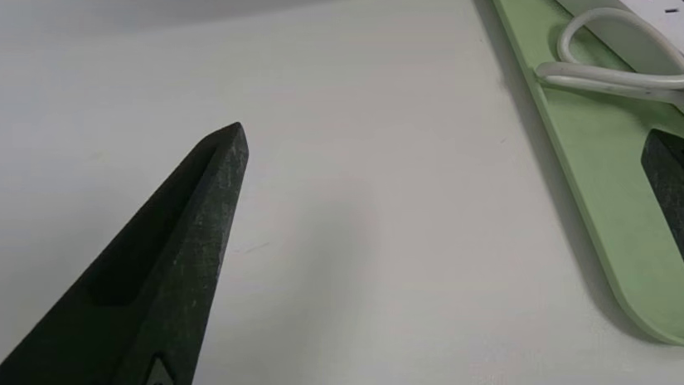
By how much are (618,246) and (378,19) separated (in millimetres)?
169

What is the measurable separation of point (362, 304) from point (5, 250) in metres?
0.154

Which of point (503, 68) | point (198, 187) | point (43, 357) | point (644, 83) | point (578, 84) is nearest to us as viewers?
point (43, 357)

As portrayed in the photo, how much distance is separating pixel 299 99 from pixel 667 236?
0.624 feet

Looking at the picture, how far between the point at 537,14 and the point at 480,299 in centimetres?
16.3

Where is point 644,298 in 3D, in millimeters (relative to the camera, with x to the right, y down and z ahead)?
(136, 48, 228)

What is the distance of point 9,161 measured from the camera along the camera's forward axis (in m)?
0.260

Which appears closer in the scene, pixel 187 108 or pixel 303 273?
pixel 303 273

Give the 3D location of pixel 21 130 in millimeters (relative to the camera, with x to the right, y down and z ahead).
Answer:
(-149, -29, 265)

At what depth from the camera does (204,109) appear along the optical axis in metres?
0.268

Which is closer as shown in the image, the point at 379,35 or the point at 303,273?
the point at 303,273

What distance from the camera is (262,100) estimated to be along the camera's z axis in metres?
0.269

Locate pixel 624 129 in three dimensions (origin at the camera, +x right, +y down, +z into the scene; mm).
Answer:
(145, -32, 258)

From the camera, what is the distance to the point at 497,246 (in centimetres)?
24.1

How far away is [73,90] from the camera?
27.3 centimetres

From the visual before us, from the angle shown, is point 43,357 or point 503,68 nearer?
point 43,357

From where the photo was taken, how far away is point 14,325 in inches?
9.20

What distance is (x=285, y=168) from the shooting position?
0.842 ft

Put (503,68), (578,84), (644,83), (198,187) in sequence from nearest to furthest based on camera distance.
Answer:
1. (198,187)
2. (644,83)
3. (578,84)
4. (503,68)

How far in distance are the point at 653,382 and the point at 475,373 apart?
7.8cm

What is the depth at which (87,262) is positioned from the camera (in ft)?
0.795

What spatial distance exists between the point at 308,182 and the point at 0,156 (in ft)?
0.462

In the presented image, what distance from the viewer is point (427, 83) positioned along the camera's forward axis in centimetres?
27.2
